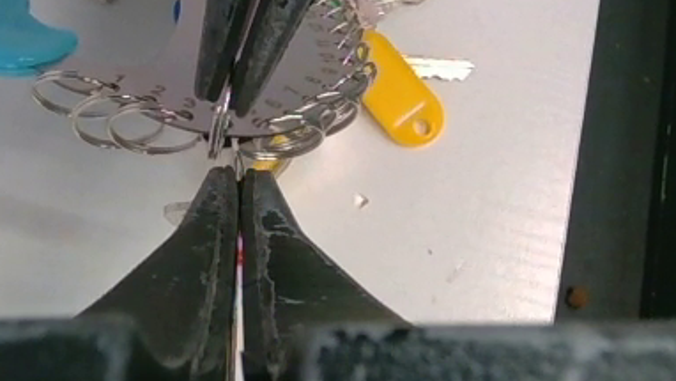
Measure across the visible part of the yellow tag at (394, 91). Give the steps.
Physical size: about 2.1 cm
Endpoints: (370, 112), (415, 74)
Apparent size = sqrt((415 - 370)^2 + (112 - 74)^2) = 59 px
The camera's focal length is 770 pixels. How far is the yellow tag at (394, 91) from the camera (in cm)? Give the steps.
Distance = focal length * physical size / apparent size = 770 * 2.1 / 59 = 27.4 cm
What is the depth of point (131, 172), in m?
0.265
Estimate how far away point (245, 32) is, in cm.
15.0
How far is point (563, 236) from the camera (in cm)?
25.7
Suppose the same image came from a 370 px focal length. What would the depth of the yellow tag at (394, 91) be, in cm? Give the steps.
Distance = focal length * physical size / apparent size = 370 * 2.1 / 59 = 13.2 cm
